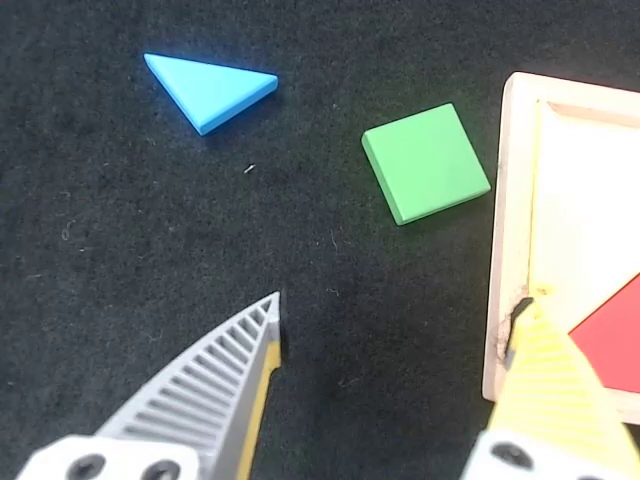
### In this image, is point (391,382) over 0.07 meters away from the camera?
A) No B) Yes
B)

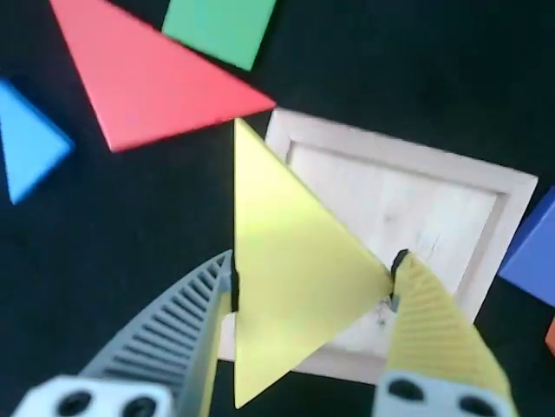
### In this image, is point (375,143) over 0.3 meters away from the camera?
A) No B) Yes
A)

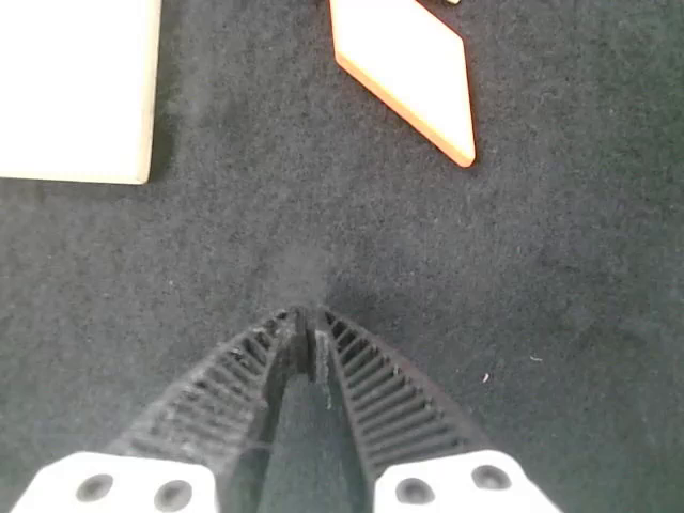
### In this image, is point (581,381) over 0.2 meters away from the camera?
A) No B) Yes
A)

